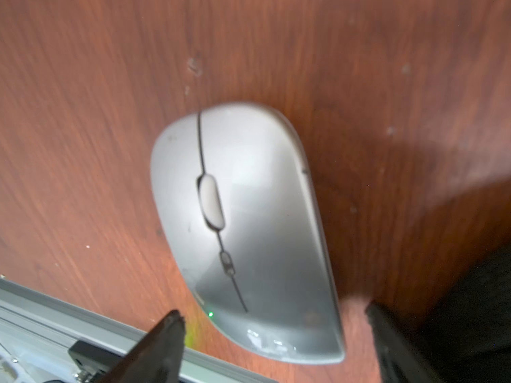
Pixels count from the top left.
Should the TCP slide left or right to align with the metal rail seen at <30, 311>? Answer in JSON. Answer: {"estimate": "left"}
Camera-to-silver mouse seen at <241, 223> range? I need it in centimeters. Answer in JSON. Answer: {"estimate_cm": 7.2}
What is the depth gap between the gripper fingertips and the metal rail seen at <30, 311>, along the approach direction only? I need it in centimeters. Answer in JSON. Answer: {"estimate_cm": 8.4}
Identify whether the silver mouse seen at <241, 223> is left or right of the gripper in the image. Answer in JSON. Answer: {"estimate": "left"}
Find how much the silver mouse seen at <241, 223> is above or below the end effector axis, per the wrist camera. I need it in centimeters. Answer in JSON. Count up as positive. Answer: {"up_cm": 4.6}
